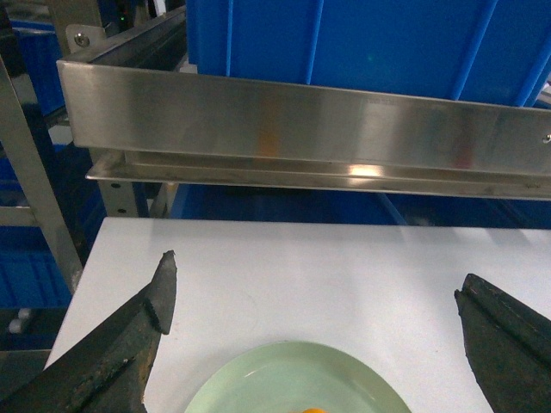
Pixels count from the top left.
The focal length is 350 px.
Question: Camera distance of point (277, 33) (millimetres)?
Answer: ~270 millimetres

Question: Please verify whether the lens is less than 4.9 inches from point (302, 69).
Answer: no

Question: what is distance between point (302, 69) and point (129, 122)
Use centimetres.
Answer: ~15.2 centimetres

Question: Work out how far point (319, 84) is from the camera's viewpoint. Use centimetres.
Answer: ~29.5 centimetres

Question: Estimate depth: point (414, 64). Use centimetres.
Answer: ~29.4 centimetres

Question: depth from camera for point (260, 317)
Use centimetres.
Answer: ~32.5 centimetres

